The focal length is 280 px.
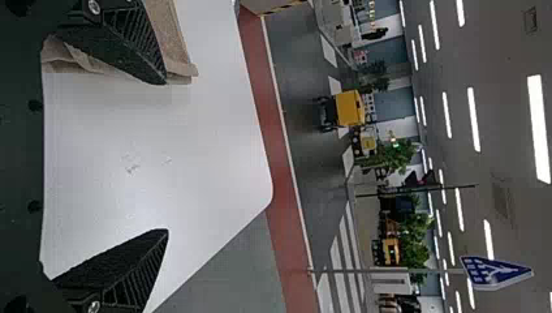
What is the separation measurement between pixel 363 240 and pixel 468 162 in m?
3.173

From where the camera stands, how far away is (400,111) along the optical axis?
14.616 metres

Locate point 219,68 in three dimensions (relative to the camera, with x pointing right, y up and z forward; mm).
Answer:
(-100, 142, 461)

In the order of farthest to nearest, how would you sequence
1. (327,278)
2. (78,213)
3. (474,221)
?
(474,221)
(327,278)
(78,213)

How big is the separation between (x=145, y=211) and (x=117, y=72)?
143 millimetres

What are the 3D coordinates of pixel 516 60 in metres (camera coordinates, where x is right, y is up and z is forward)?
(3.033, 1.216, 3.602)

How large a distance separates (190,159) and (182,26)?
185 mm

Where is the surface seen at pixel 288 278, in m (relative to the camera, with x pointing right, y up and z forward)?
(0.077, -1.179, 2.702)

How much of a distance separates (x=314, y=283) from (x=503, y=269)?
1.888 metres

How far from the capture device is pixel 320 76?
589.4 cm

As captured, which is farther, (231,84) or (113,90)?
(231,84)

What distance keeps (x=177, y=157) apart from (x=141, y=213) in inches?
3.27

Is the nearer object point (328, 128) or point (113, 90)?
point (113, 90)

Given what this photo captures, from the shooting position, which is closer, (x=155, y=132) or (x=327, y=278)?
(x=155, y=132)

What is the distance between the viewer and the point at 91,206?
0.771ft

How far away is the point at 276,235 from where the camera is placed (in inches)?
102.03

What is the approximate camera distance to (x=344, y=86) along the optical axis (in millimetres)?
9334

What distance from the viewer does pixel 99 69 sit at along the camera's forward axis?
0.256 metres

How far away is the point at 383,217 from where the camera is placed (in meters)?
13.316

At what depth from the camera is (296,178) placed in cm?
337.2

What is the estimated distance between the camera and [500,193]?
15.682 ft

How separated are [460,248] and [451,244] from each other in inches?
55.14

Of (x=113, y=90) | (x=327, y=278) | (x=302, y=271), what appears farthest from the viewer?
(x=327, y=278)
